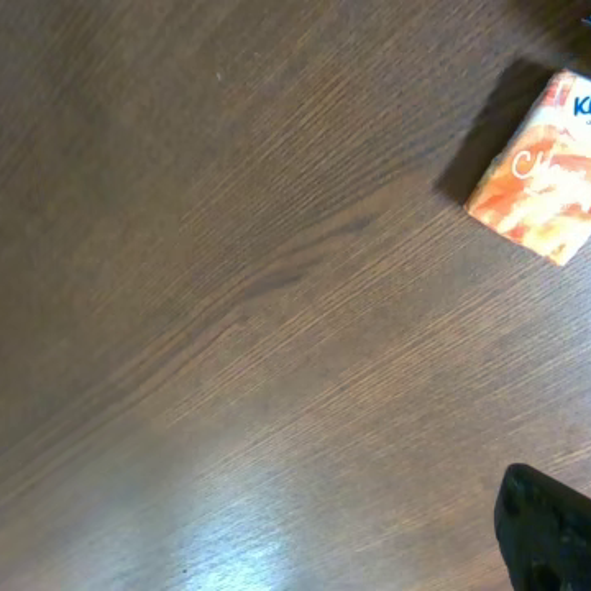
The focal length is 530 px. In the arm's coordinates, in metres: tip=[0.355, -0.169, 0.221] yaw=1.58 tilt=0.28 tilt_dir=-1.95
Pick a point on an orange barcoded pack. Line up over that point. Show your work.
Orange barcoded pack: pixel (590, 138)
Spot straight below the gripper: (346, 233)
Offset right in the picture ≈ 0.105 m
Offset up in the picture ≈ 0.056 m
Picture right, in the arm's axes = (cos(yaw), sin(yaw)) = (cos(1.58), sin(1.58)) = (-0.009, 1.000)
Picture up, in the arm's axes = (-sin(yaw), cos(yaw)) = (-1.000, -0.009)
Move = offset right × picture right + offset up × picture up = 0.105 × (-0.009, 1.000) + 0.056 × (-1.000, -0.009) = (-0.057, 0.104) m
Target = tip + move = (0.355, -0.169) + (-0.057, 0.104) = (0.298, -0.065) m
Distance to move = √((-0.057)² + 0.104²) = 0.119 m
Lined up already (within 0.02 m)? 0.119 ≥ 0.02, so no
